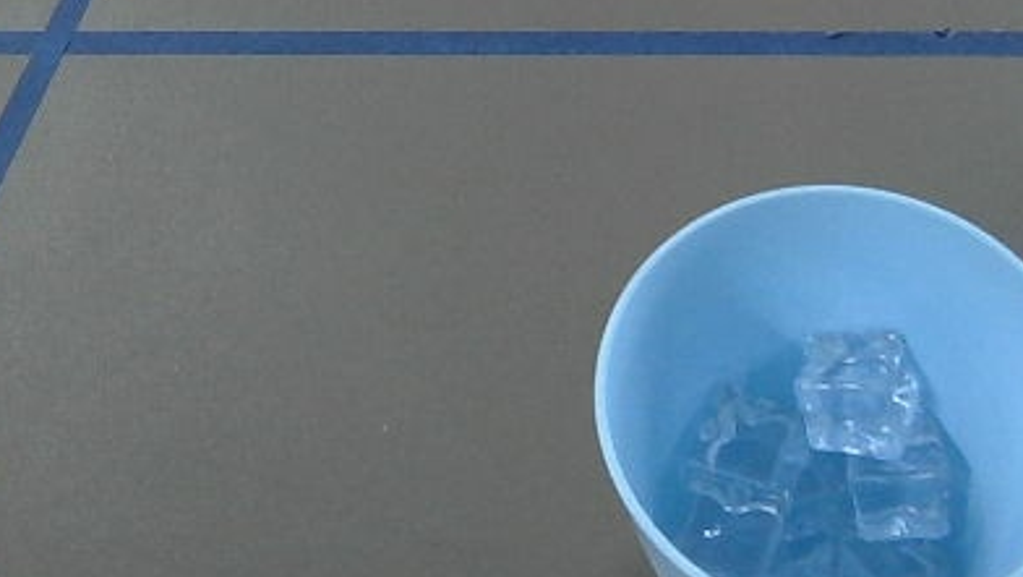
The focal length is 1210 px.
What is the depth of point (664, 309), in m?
0.213
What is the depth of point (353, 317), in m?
0.302
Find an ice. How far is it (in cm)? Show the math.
Pixel: (857, 382)
Edge pixels: (797, 395), (919, 395)
Span in the image = 919 - 797 = 122 px
Real span: about 2.3 cm
Depth = focal length * real span / span in the image = 1210 * 2.3 / 122 = 22.8 cm
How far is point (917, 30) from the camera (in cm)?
35.3
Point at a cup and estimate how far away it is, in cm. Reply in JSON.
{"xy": [781, 265], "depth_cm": 22.3}
